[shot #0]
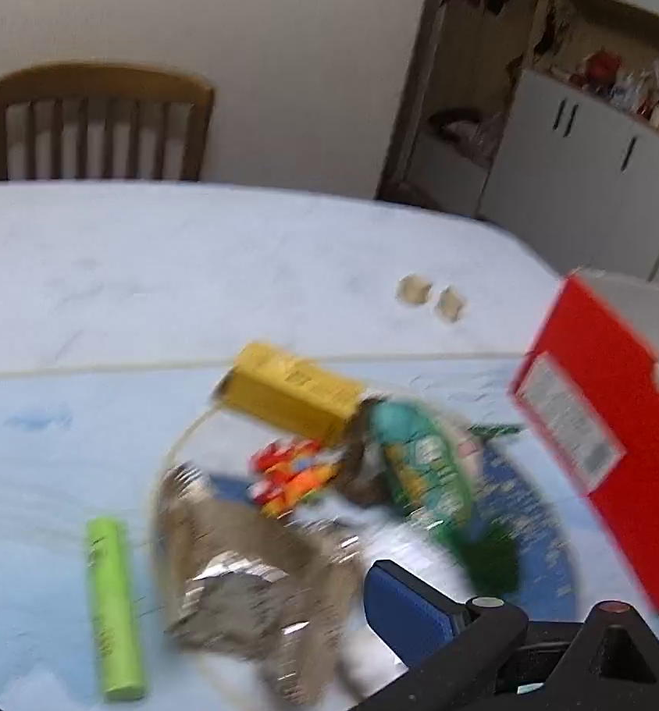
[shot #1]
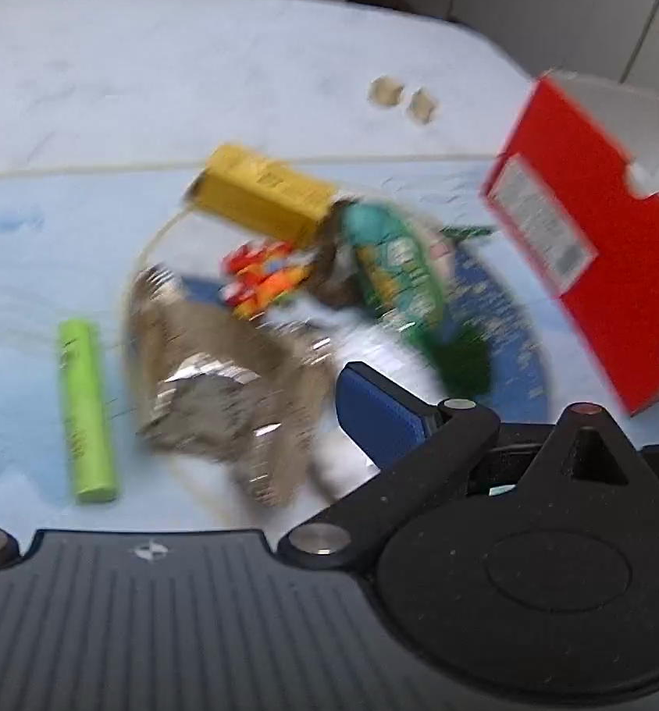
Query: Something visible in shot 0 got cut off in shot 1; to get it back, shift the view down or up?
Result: up
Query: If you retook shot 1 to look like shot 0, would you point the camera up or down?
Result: up
